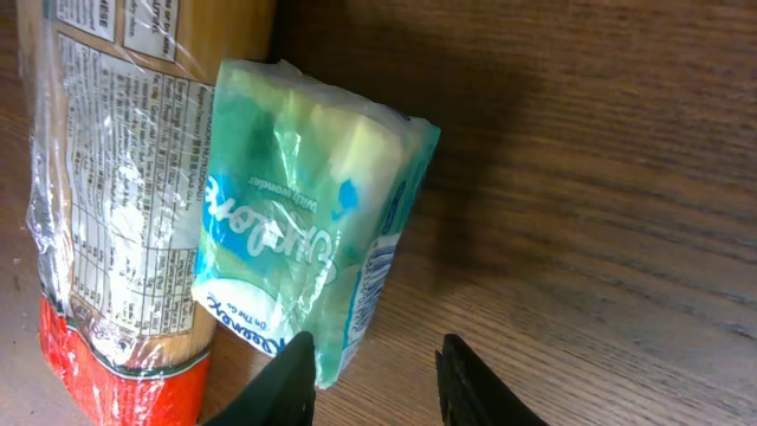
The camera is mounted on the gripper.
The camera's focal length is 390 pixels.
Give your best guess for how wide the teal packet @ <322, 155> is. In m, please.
0.051 meters
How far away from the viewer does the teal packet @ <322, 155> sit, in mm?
85 millimeters
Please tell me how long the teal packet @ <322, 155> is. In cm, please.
7.2 centimeters
